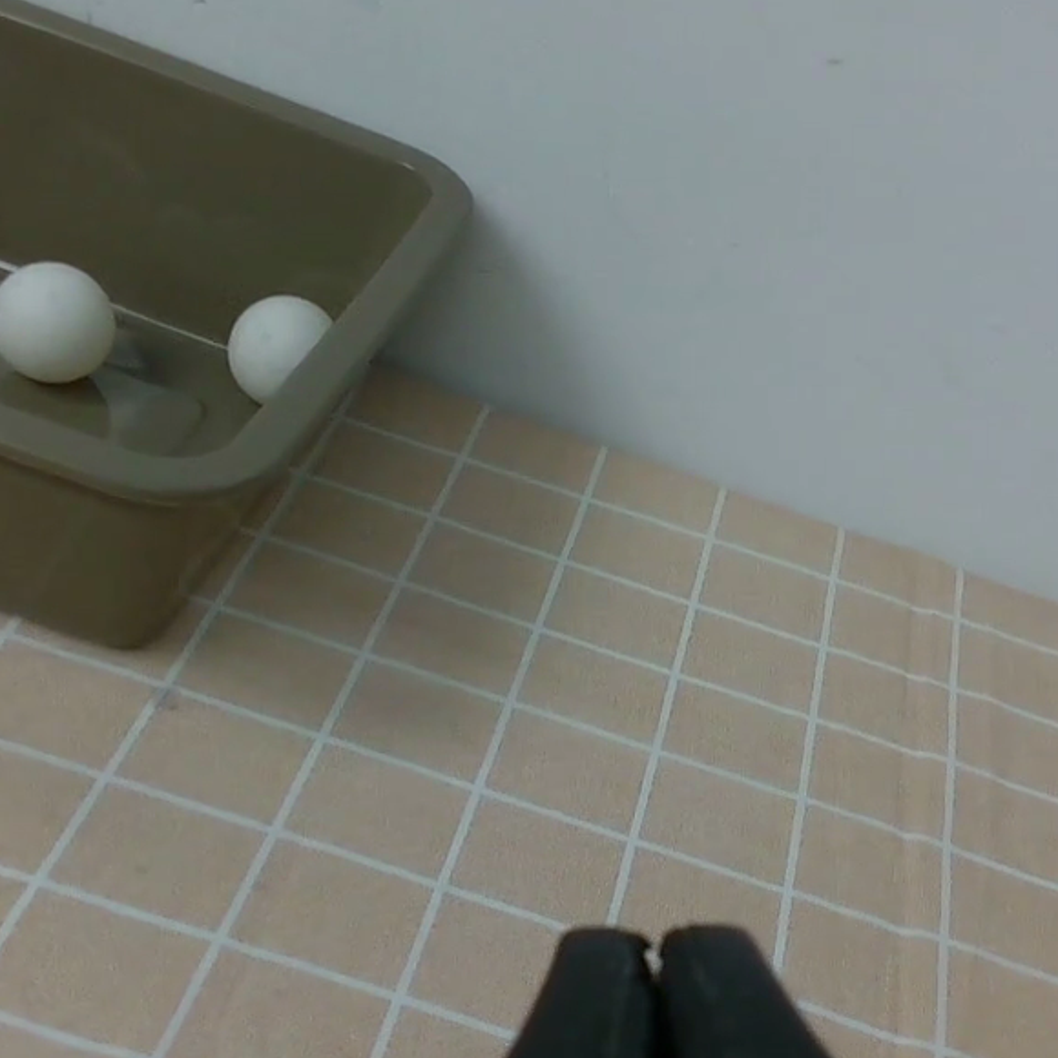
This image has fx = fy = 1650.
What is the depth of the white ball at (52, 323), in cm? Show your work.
True span ≈ 3.9 cm
Endpoints: (52, 263), (52, 382)
Span in the image = 382 - 263 = 119 px
Distance from the camera = focal length × true span / span in the image = 1650 × 3.9 / 119 = 54.1 cm
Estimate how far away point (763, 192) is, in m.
0.570
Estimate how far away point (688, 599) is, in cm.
58.2
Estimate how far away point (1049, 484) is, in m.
0.614
